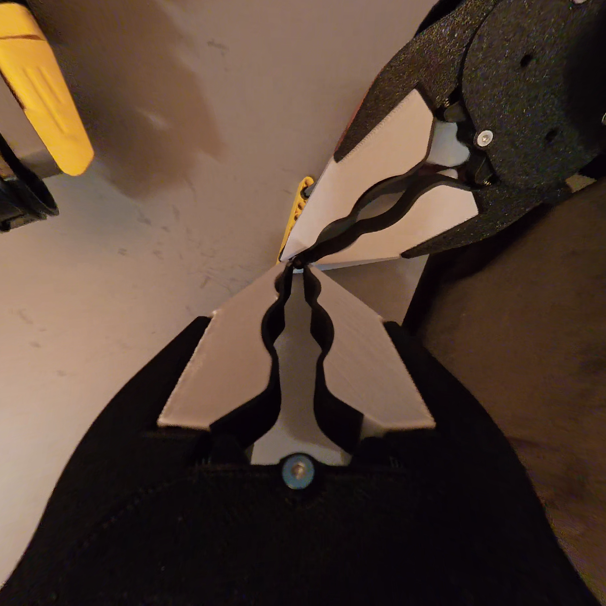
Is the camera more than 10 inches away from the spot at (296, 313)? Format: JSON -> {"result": false}
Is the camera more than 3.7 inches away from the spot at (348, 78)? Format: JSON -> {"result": true}
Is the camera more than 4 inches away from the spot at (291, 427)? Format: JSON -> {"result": true}
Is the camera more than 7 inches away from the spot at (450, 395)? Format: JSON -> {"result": false}
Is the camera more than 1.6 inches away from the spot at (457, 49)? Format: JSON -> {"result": true}
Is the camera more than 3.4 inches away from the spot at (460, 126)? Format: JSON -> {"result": true}
